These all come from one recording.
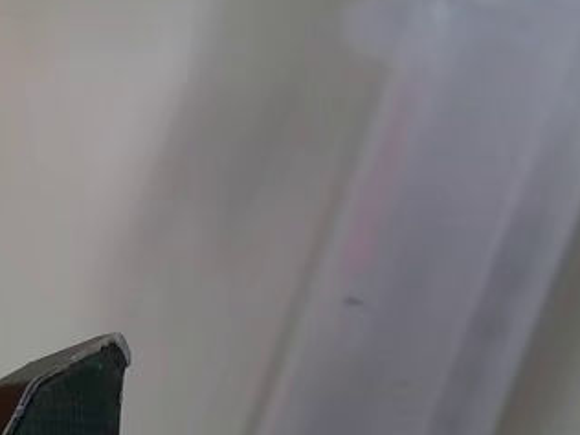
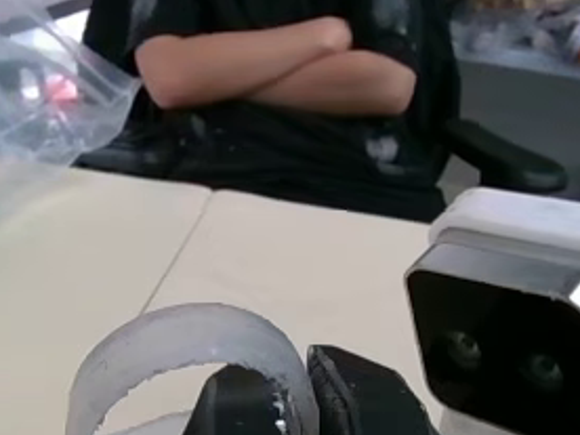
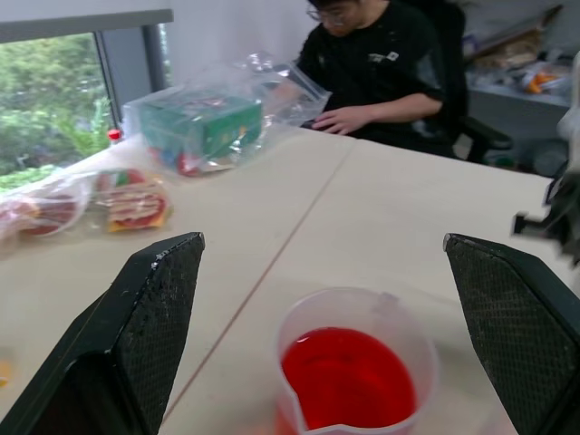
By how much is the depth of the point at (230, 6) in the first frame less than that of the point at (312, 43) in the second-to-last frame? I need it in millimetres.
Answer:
941 millimeters
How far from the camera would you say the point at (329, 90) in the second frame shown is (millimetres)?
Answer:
1104 millimeters
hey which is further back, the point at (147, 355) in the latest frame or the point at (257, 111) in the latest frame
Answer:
the point at (257, 111) in the latest frame
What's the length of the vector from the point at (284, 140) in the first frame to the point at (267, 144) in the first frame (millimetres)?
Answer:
3 millimeters
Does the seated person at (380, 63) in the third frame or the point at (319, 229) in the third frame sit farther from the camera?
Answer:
the seated person at (380, 63) in the third frame
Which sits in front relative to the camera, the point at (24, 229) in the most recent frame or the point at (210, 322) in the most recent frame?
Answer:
the point at (210, 322) in the most recent frame
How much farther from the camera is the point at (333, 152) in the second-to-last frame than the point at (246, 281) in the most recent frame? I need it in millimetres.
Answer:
760 millimeters
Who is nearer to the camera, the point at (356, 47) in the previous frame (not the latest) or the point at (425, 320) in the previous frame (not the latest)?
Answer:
the point at (425, 320) in the previous frame (not the latest)
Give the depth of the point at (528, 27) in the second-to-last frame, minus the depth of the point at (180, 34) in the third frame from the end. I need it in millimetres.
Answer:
1352 millimeters
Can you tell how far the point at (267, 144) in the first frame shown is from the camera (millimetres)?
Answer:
144 millimeters
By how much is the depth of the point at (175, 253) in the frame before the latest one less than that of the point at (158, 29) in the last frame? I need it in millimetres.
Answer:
330 millimeters
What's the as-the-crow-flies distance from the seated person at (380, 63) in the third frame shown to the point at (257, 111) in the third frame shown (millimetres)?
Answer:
542 millimeters
